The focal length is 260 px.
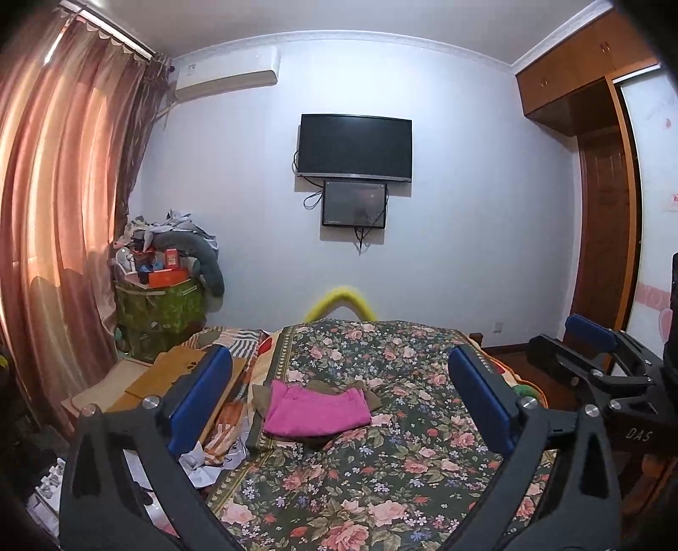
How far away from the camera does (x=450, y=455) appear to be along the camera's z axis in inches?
16.06

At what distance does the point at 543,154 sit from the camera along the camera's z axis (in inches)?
61.58

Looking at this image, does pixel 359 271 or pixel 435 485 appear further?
pixel 359 271

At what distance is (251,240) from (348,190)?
0.730 meters

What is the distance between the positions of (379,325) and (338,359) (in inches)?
10.31

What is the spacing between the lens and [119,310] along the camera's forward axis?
4.238 feet

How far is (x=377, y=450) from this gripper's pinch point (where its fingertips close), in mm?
447

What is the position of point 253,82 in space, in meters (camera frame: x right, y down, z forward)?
(-0.641, -1.397, 1.455)

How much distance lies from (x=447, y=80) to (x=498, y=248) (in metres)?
1.368

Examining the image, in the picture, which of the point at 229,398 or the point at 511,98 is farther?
the point at 511,98

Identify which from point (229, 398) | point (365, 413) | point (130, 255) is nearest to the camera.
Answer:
point (365, 413)

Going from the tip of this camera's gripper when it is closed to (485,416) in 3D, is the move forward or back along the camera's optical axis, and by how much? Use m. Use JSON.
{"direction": "back", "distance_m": 0.051}

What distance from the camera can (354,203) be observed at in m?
1.587

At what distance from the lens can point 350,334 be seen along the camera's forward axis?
0.983 meters

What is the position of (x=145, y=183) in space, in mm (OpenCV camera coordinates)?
(-1616, -740, 1622)

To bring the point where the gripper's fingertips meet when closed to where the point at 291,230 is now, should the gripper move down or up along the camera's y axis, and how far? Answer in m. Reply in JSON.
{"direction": "up", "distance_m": 0.316}

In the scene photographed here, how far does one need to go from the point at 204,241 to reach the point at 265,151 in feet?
2.426

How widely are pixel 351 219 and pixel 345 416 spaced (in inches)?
49.37

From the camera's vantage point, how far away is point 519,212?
1.666 meters

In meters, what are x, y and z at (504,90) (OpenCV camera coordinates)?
(1.382, -1.538, 1.464)

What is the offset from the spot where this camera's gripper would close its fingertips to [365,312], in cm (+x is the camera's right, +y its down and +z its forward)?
(16.9, 23.8, 164.8)

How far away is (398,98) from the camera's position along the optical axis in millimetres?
1520

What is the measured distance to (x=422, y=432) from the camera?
49.0 cm

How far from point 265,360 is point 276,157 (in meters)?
1.336

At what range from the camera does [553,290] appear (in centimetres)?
179.2

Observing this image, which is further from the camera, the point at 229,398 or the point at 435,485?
the point at 229,398

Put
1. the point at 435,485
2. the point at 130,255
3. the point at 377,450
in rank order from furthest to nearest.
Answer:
the point at 130,255, the point at 377,450, the point at 435,485
